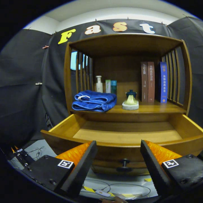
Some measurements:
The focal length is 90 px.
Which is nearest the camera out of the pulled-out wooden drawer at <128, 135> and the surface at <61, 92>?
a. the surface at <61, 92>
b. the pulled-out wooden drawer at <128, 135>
b

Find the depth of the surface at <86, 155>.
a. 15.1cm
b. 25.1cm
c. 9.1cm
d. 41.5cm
c

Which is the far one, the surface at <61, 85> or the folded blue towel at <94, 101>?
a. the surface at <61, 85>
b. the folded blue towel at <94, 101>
a

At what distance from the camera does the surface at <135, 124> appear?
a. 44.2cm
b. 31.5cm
a

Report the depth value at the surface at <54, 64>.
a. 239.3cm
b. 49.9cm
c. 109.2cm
c

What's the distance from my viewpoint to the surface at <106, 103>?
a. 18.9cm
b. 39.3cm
b

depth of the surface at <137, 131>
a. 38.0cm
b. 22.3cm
a

